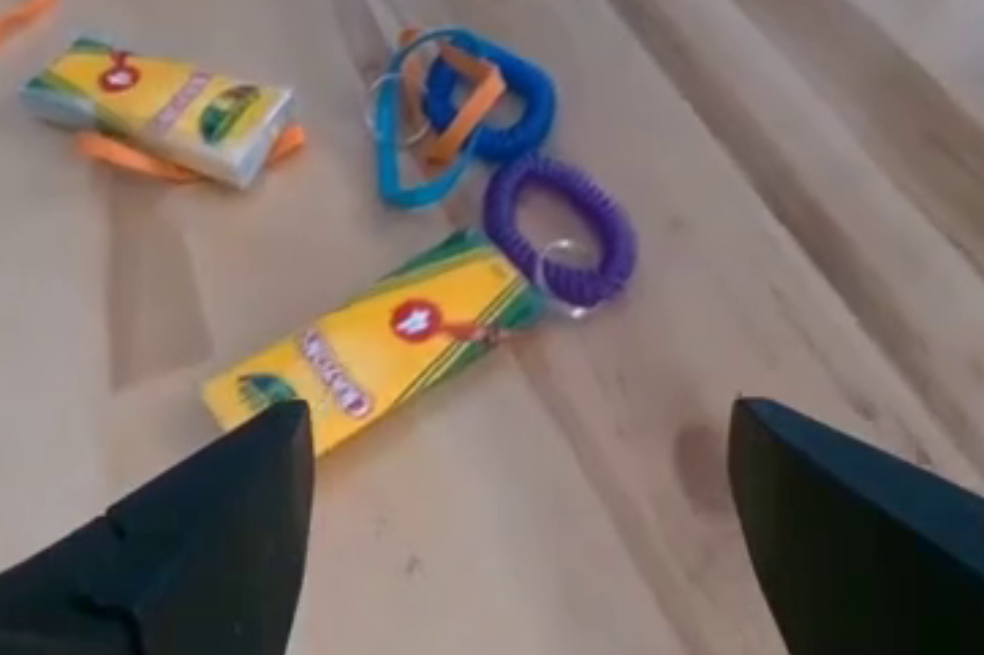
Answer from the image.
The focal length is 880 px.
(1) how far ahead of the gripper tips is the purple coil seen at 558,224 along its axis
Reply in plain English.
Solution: The forward offset of the purple coil seen at 558,224 from the gripper's fingertips along the gripper's axis is 17.9 cm.
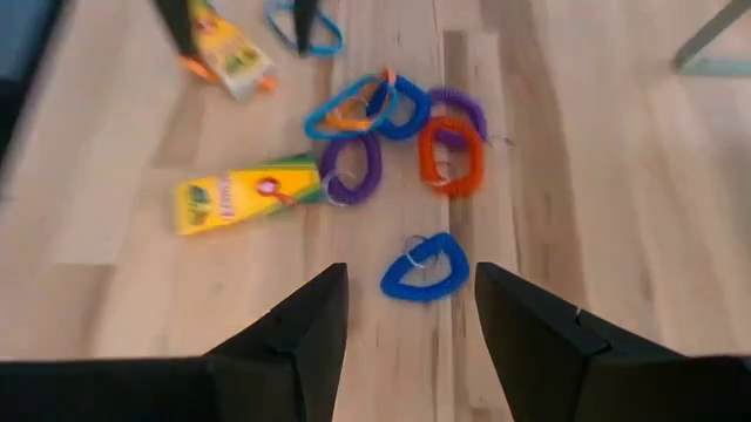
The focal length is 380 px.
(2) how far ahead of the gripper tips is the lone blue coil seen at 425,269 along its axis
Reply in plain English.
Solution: The forward offset of the lone blue coil seen at 425,269 from the gripper's fingertips along the gripper's axis is 12.2 cm.
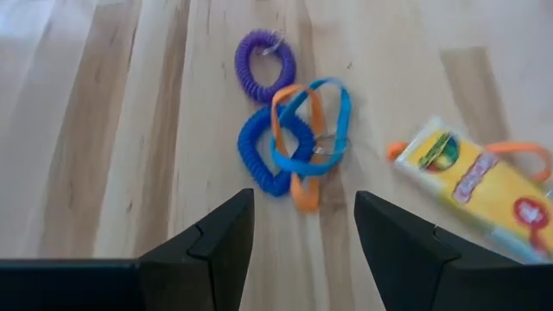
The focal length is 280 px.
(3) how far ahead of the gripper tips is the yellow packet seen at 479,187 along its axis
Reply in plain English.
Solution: The forward offset of the yellow packet seen at 479,187 from the gripper's fingertips along the gripper's axis is 2.9 cm.
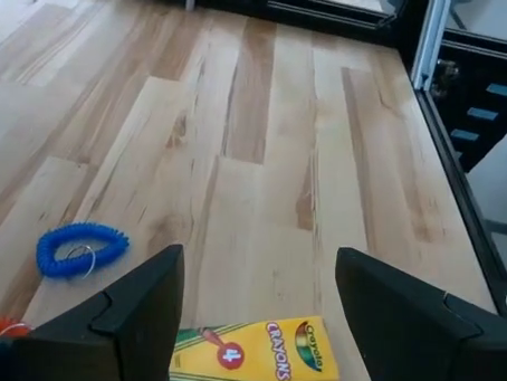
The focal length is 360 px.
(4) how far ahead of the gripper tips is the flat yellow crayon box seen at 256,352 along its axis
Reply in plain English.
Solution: The forward offset of the flat yellow crayon box seen at 256,352 from the gripper's fingertips along the gripper's axis is 6.8 cm.
